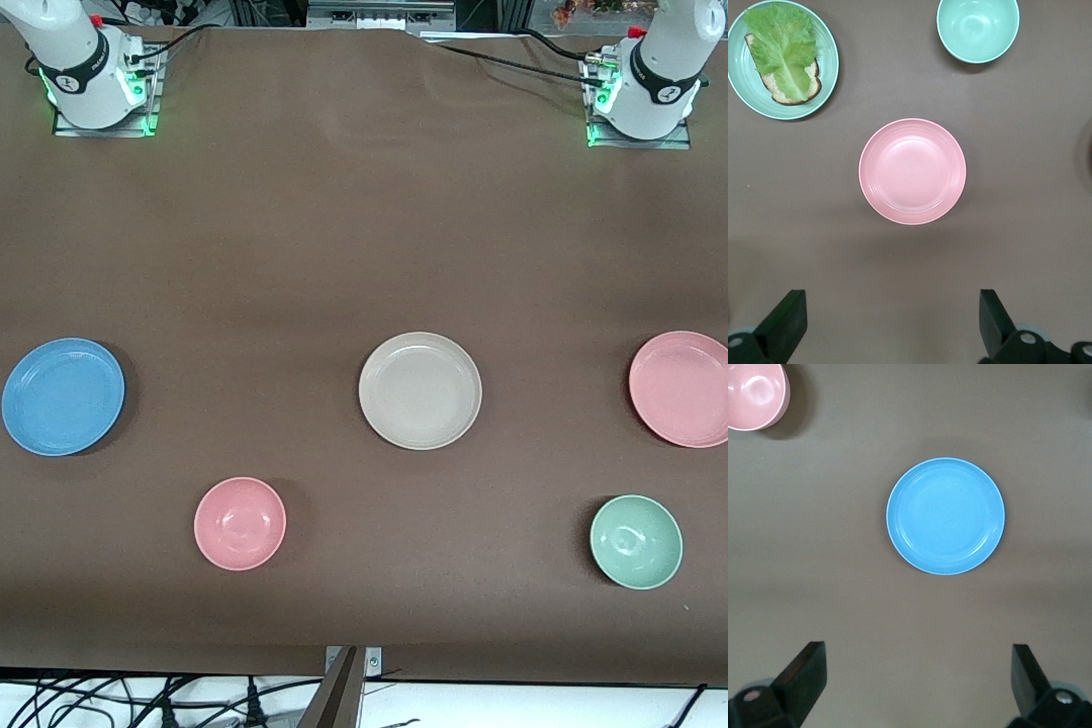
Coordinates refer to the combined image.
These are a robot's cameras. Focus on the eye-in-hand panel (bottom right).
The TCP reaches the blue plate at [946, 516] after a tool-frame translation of 2.2 cm right, 4.9 cm up and 39.4 cm forward.
